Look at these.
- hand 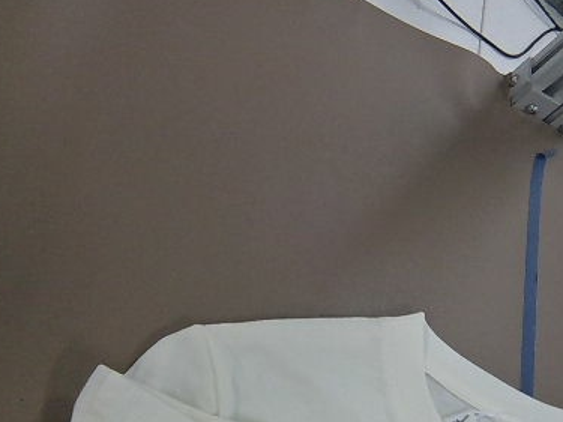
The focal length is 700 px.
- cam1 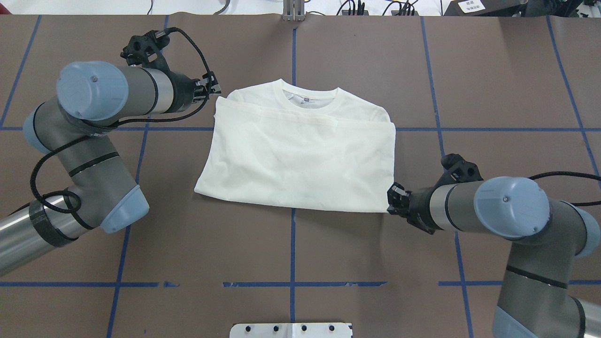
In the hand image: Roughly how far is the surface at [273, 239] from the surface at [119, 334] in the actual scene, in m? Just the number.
0.100
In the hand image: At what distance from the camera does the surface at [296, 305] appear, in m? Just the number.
0.367
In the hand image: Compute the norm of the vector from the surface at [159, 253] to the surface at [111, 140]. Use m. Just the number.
0.066
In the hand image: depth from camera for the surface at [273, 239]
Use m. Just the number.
0.380
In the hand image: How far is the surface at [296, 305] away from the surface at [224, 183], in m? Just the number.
0.077
